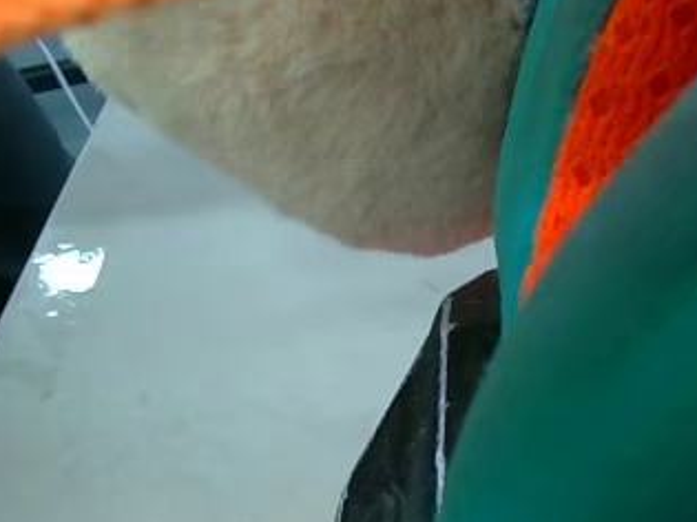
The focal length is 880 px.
### So how far away from us is pixel (98, 312) in this picture? I need it in centimetres. Leave out the unit.
36.9

### Tell me the distance from the viewpoint to pixel (248, 377). I need it in centimetres. Leave out the unit.
32.9

### Which has the larger distance to the camera, pixel (386, 481) or pixel (34, 16)?
pixel (386, 481)

### Which has the lower depth value, pixel (434, 359) or pixel (253, 456)?
pixel (434, 359)

